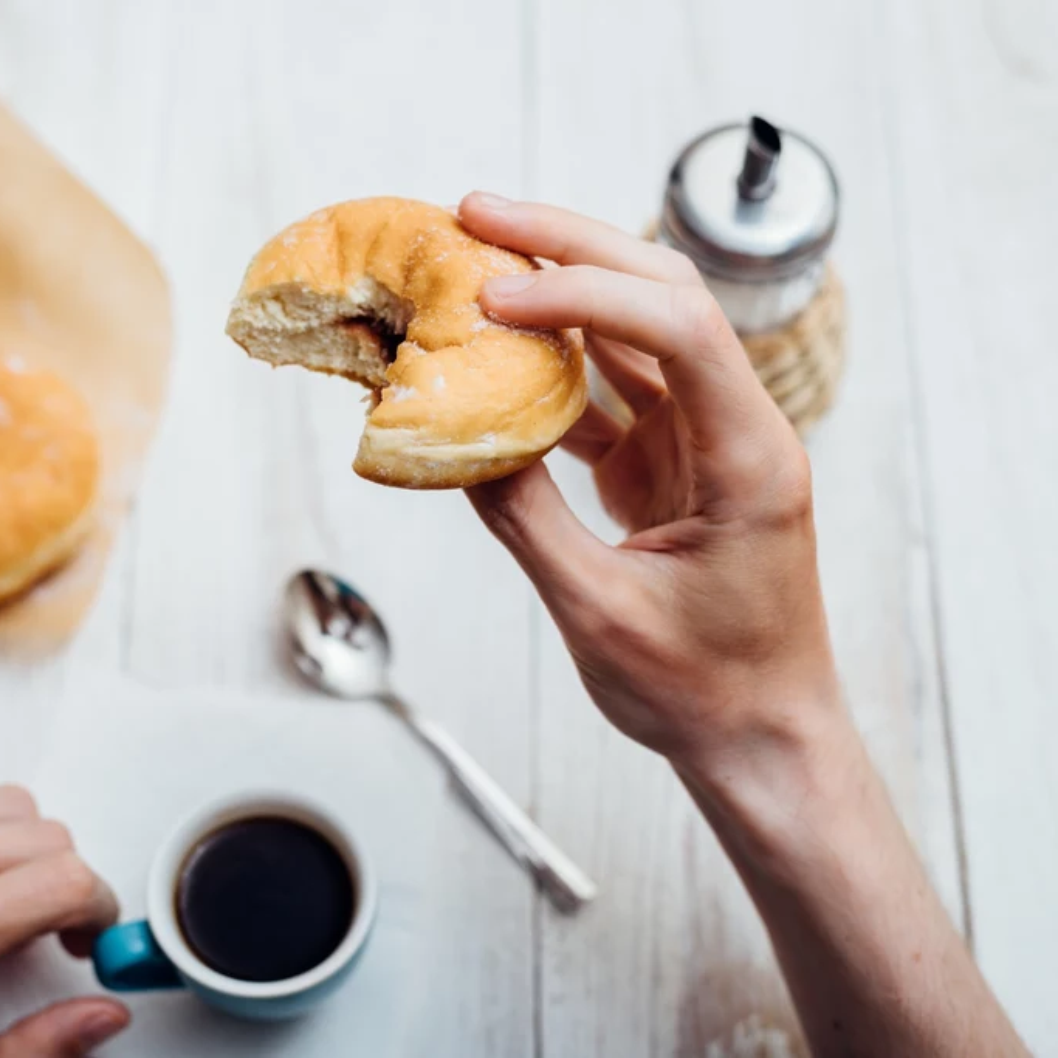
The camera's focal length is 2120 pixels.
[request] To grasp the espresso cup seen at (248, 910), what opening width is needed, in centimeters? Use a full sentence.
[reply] The true width of the espresso cup seen at (248, 910) is 6.3 cm.
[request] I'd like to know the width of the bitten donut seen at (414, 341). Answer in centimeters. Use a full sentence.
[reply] Edge to edge, the bitten donut seen at (414, 341) spans 8.6 cm.
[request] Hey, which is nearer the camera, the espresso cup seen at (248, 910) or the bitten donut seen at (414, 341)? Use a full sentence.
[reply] Of the espresso cup seen at (248, 910) and the bitten donut seen at (414, 341), the one in front from the camera's view is the bitten donut.
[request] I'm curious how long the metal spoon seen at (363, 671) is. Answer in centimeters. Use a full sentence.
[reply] In the real world, the longest dimension of the metal spoon seen at (363, 671) is about 13.6 cm.
